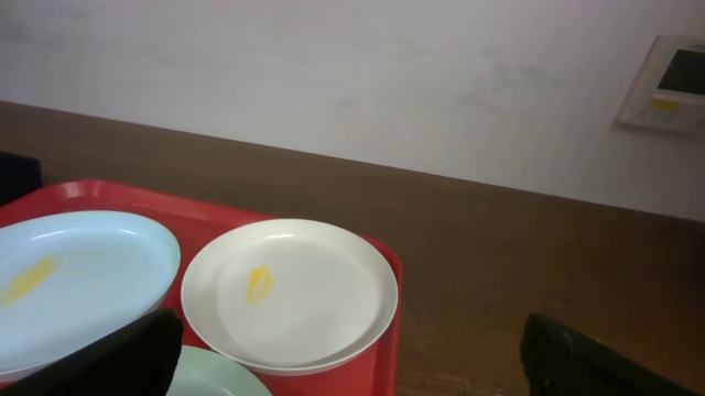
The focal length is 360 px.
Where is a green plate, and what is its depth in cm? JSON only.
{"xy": [209, 375], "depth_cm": 24.3}
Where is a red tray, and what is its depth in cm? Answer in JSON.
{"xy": [196, 220], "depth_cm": 41.3}
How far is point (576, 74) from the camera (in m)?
0.518
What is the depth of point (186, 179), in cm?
49.9
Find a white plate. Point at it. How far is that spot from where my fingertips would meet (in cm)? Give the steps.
Where the fingertips would meet: at (348, 327), depth ≈ 9.5 cm
White plate: at (294, 325), depth ≈ 30.1 cm
Ahead = object depth - fingertip depth = 30.1 - 9.5 = 20.6 cm
Right of the fingertips ≈ -4.6 cm
Down from the fingertips ≈ 7.4 cm
Distance = √(ahead² + right² + down²) = √(20.6² + (-4.6)² + 7.4²) = 22.4 cm
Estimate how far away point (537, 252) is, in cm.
45.6
